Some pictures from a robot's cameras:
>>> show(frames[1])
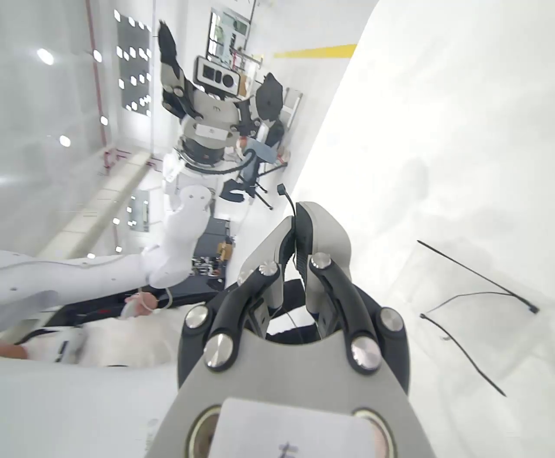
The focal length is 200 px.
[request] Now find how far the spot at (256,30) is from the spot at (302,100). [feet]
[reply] 15.4 feet
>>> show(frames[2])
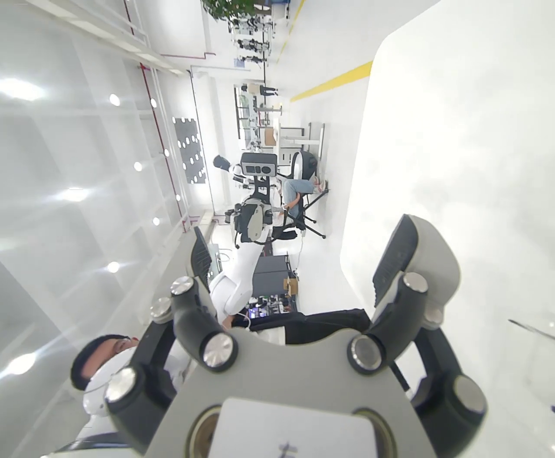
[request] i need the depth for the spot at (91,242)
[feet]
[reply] 12.1 feet
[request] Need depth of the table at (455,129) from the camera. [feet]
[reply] 0.8 feet
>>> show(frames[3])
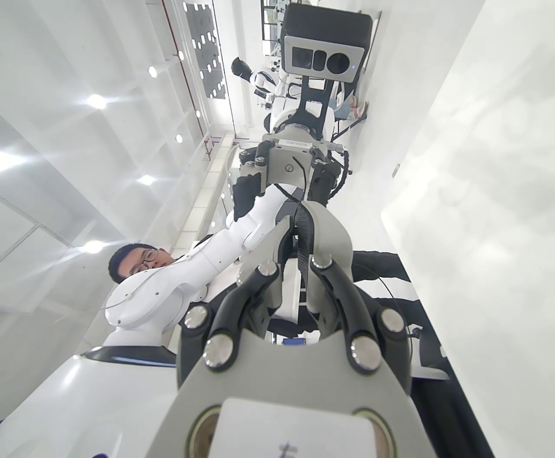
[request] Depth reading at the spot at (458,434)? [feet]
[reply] 1.5 feet
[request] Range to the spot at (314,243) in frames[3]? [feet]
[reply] 0.3 feet
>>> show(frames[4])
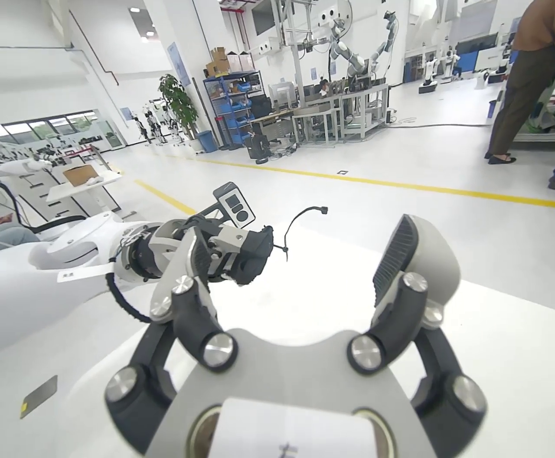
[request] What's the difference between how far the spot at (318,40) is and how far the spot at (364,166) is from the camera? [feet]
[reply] 3.1 feet
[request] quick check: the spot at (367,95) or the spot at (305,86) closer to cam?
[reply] the spot at (367,95)
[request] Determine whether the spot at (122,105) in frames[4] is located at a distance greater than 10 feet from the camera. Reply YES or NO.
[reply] YES
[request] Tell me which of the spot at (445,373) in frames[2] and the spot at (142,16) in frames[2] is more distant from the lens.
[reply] the spot at (142,16) in frames[2]
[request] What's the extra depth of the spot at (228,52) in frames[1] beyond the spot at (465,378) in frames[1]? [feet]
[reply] 17.0 feet
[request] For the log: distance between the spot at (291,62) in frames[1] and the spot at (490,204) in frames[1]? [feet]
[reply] 12.0 feet
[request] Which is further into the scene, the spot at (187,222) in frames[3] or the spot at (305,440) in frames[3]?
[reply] the spot at (187,222) in frames[3]
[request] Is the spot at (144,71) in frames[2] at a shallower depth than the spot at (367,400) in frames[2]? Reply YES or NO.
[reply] NO
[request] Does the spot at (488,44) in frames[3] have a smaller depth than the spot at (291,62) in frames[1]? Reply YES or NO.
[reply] YES
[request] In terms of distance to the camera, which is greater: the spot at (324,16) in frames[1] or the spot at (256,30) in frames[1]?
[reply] the spot at (256,30) in frames[1]
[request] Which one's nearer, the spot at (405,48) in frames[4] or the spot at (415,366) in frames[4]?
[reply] the spot at (415,366) in frames[4]
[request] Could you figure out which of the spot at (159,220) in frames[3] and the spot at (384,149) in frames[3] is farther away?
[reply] the spot at (159,220) in frames[3]
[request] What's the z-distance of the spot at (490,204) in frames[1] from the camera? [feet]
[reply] 0.6 feet
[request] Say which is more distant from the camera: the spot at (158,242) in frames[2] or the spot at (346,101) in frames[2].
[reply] the spot at (158,242) in frames[2]
